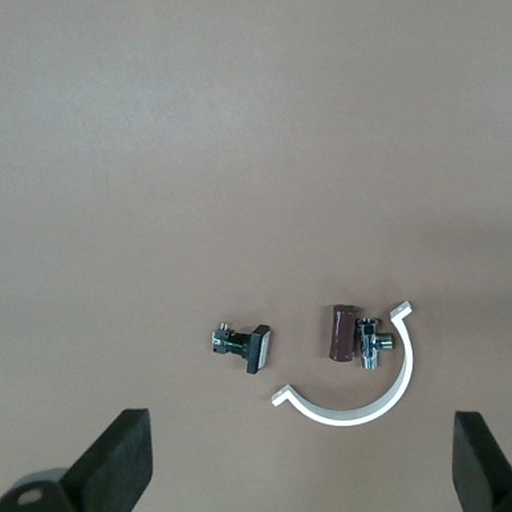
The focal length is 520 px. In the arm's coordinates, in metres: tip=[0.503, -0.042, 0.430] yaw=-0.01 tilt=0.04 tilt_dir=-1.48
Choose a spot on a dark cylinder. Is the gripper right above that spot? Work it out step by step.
Dark cylinder: at (344, 312)
Where the gripper would land: (324, 251)
Gap right in the image ≈ 0.021 m
Gap up in the image ≈ -0.067 m
Image right, in the arm's axes = (cos(yaw), sin(yaw)) = (cos(-0.01), sin(-0.01)) = (1.000, -0.010)
Image up, in the arm's axes = (-sin(yaw), cos(yaw)) = (0.010, 1.000)
Move = gap right × image right + gap up × image up = 0.021 × (1.000, -0.010) + (-0.067) × (0.010, 1.000) = (0.020, -0.067) m
Target = tip + move = (0.503, -0.042) + (0.020, -0.067) = (0.523, -0.109) m
Length of the move = √(0.020² + (-0.067)²) = 0.070 m
Lined up (within 0.02 m)? 0.070 ≥ 0.02, so no
